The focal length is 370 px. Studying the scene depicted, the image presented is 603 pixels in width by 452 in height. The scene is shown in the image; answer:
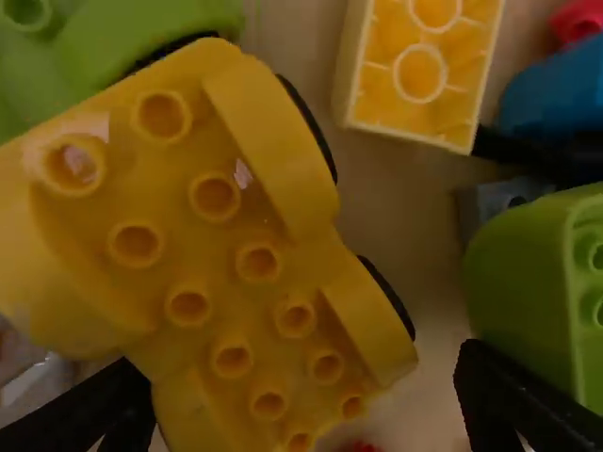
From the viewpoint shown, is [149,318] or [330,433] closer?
[149,318]

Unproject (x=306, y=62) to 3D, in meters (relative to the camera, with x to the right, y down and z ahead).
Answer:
(-0.001, -0.047, 0.103)

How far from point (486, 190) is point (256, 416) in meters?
0.086

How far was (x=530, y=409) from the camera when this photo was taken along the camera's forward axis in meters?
0.064

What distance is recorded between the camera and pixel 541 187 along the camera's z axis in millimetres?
107

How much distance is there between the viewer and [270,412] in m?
0.071

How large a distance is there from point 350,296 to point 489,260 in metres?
0.035

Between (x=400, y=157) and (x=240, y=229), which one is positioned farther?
(x=400, y=157)

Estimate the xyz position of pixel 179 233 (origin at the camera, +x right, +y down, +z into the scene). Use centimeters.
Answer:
(-2.1, 0.1, 6.0)

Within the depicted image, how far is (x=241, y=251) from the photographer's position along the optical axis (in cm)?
6.2

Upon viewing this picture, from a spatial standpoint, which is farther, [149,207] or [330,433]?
[330,433]

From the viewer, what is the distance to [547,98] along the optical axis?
0.097 metres

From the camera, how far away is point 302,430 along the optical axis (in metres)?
0.074

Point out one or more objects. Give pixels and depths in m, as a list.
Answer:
- yellow-orange brick [419,71]: 0.090 m

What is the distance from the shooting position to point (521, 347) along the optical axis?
0.250 ft

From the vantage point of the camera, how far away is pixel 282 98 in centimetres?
5.7

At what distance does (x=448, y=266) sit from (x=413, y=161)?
0.036 metres

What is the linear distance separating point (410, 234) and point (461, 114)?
3.9 centimetres
